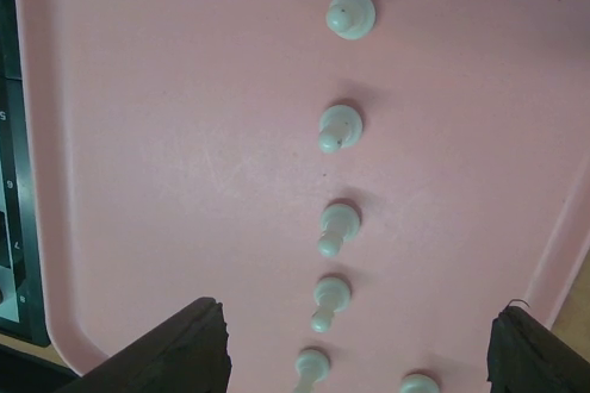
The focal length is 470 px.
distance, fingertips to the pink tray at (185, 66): 0.127 metres.
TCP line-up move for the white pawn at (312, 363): Left by 0.023 metres / down by 0.103 metres.
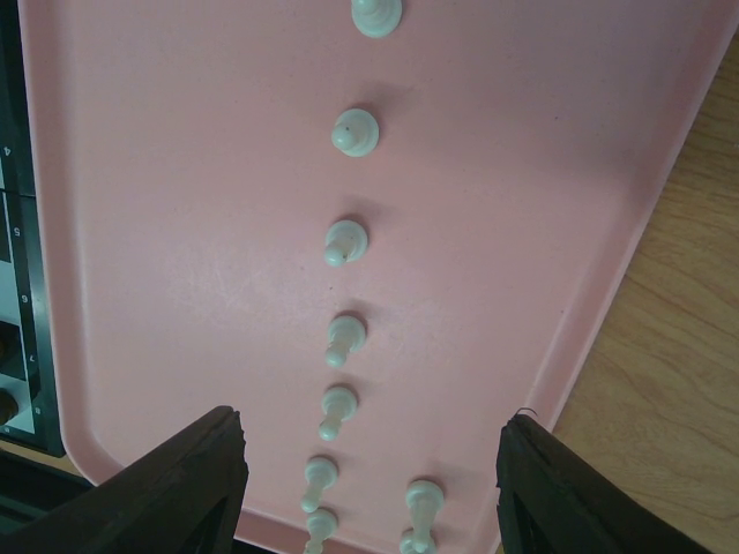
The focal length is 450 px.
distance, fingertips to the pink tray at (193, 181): 0.129 metres.
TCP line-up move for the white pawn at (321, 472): Left by 0.025 metres / down by 0.104 metres.
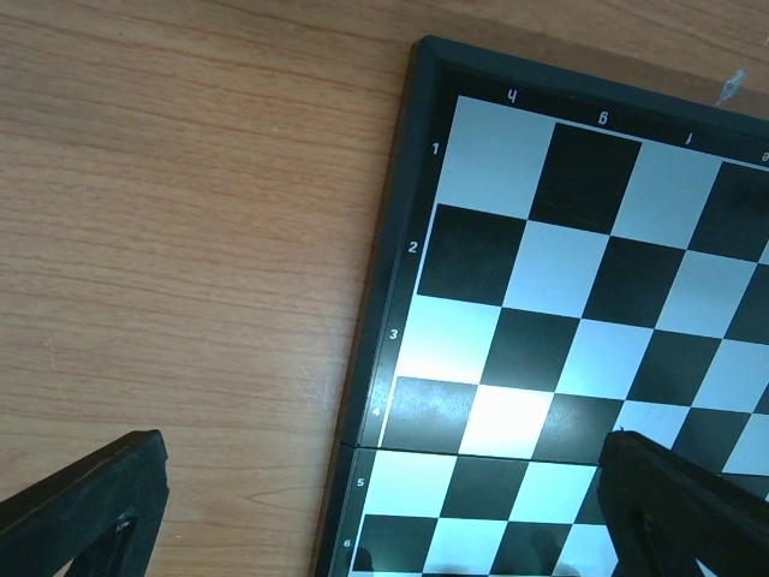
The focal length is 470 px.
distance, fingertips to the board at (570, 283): 0.105 metres.
